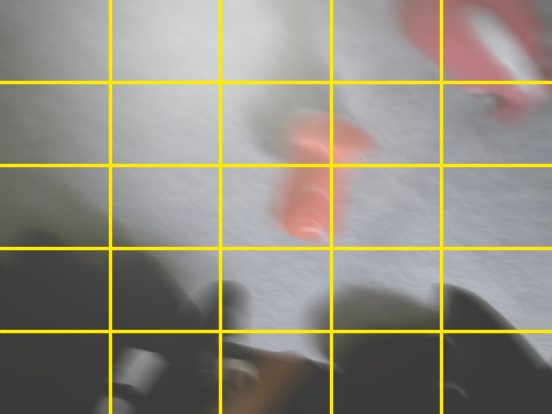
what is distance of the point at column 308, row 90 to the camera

Roughly 15 cm from the viewpoint.

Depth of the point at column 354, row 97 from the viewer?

It's about 15 cm away.

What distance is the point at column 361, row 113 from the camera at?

15 cm from the camera.

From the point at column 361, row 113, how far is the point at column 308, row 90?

Looks like 4 cm.

